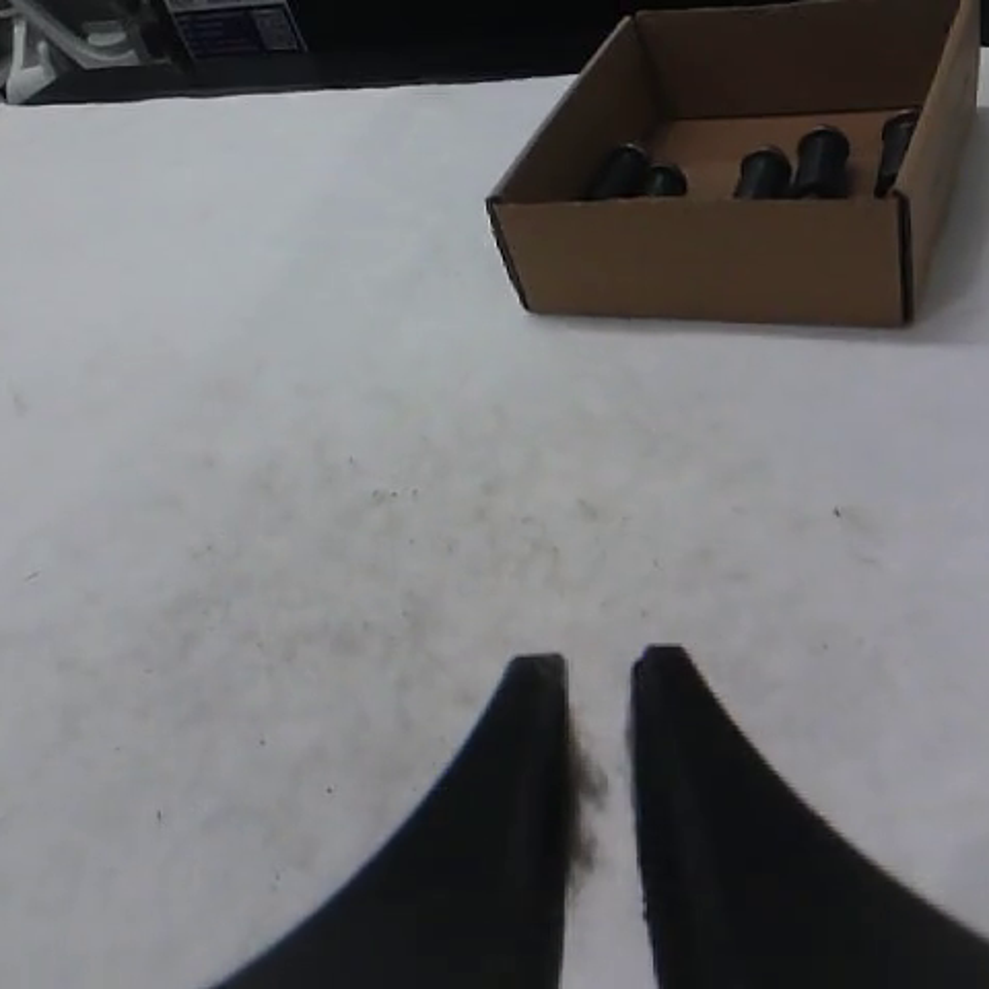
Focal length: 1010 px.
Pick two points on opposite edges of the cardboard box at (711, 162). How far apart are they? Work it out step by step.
True span ~ 17.0 cm
Endpoints: (516, 162), (959, 162)
Span in the image = 959 - 516 = 443 px
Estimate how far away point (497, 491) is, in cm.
33.1
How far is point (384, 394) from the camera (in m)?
0.387
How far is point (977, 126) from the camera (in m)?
0.432
